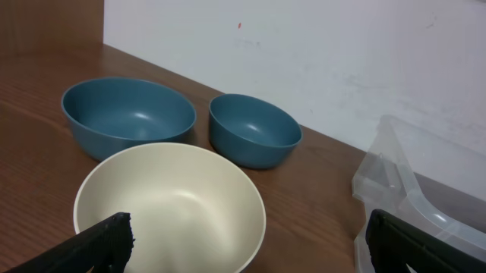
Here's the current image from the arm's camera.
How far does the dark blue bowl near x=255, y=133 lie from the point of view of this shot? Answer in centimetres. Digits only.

50.0

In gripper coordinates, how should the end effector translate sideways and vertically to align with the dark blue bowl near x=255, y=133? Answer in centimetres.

2.2 to the right / 14.1 down

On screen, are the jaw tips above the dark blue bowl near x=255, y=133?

no

